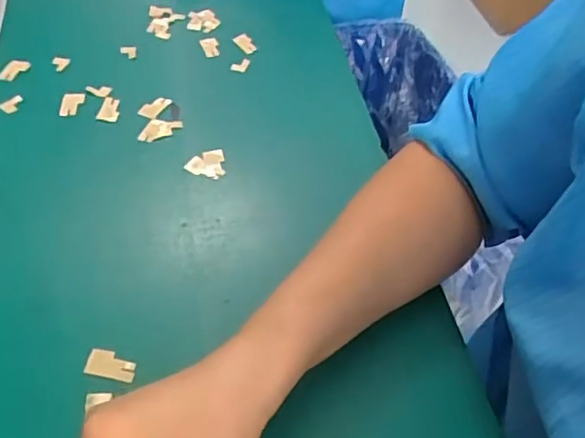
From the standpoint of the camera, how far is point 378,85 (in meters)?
0.904

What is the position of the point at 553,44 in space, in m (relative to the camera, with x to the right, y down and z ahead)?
(0.133, -0.089, 0.316)

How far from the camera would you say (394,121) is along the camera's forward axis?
0.911 meters

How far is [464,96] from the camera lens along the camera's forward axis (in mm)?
375

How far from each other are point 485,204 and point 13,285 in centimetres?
39.5

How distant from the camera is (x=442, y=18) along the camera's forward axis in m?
2.019

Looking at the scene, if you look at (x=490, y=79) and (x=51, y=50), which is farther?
(x=51, y=50)

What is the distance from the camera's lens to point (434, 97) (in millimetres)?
840

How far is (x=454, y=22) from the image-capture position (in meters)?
2.032

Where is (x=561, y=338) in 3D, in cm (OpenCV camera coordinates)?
(12.4, 5.5, 28.5)

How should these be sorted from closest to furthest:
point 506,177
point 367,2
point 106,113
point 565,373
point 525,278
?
point 565,373 < point 525,278 < point 506,177 < point 106,113 < point 367,2

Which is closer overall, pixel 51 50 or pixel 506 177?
pixel 506 177

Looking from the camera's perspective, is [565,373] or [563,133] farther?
[563,133]

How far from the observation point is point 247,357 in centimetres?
29.0

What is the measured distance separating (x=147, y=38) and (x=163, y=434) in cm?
39.9

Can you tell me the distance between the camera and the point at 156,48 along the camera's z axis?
1.823 feet

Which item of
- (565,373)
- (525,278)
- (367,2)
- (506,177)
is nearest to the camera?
(565,373)

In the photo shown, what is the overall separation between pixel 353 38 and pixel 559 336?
2.157 ft

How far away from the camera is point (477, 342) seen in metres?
0.448

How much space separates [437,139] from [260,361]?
0.174 metres

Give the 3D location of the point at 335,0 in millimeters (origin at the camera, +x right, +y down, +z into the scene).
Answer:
(67, -339, 970)

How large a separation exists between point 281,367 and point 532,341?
0.397ft

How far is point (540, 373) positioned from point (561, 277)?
0.046m
